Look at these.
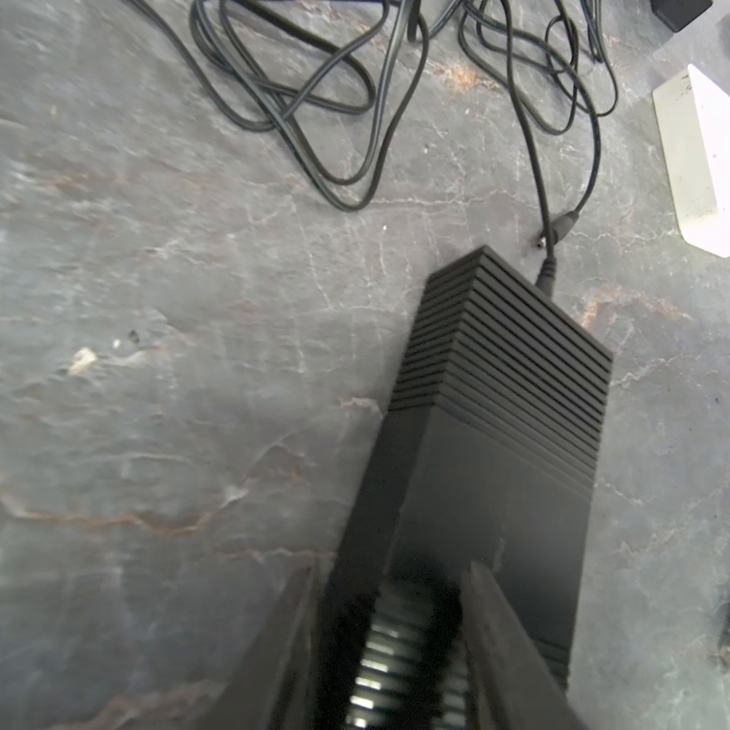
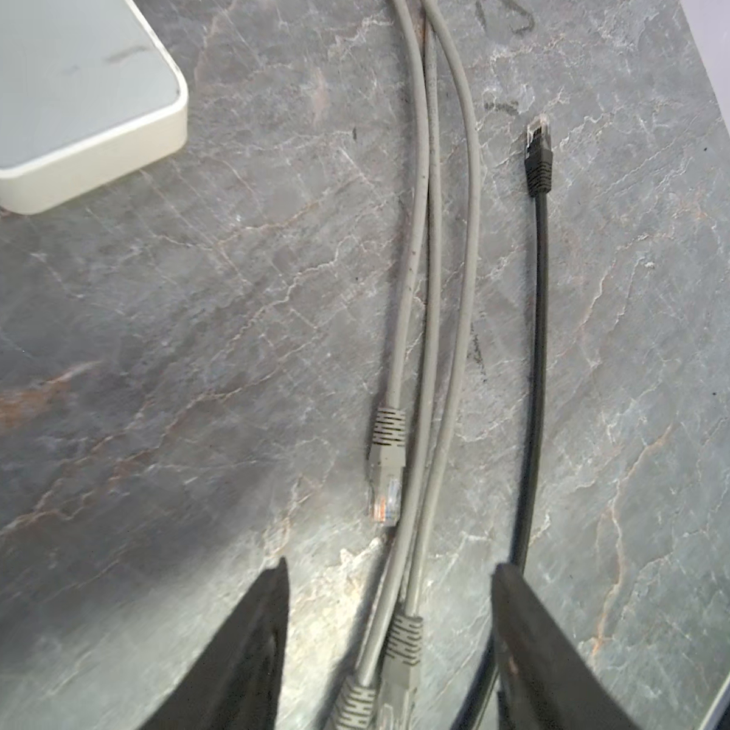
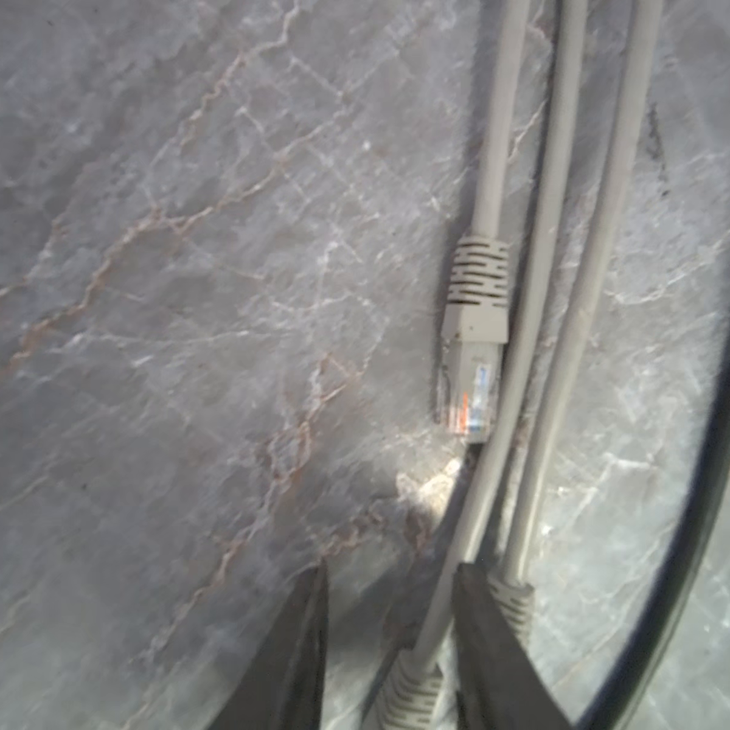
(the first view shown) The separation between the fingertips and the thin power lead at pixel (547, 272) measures 13.4 centimetres.
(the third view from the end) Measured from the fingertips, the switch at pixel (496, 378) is 5.9 centimetres away.
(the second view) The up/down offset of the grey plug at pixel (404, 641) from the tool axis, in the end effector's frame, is 7.4 centimetres down.
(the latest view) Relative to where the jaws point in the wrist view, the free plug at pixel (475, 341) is 4.9 centimetres up.
